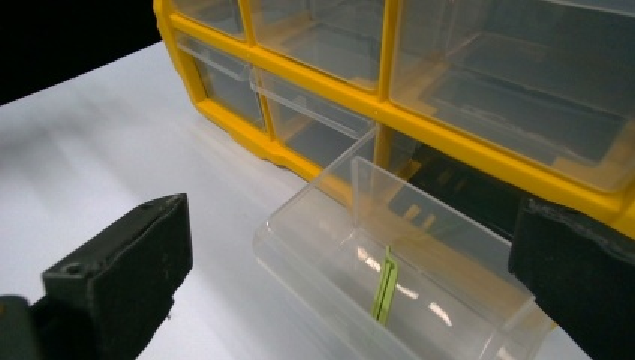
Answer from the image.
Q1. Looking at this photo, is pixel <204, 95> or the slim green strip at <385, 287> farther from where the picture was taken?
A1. pixel <204, 95>

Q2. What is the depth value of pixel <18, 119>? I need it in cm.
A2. 42.5 cm

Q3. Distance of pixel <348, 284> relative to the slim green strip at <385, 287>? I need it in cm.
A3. 3.3 cm

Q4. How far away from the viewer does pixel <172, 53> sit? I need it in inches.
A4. 13.3 in

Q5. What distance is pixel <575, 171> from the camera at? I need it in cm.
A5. 13.8 cm

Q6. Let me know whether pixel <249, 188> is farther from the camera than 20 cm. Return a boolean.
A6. true

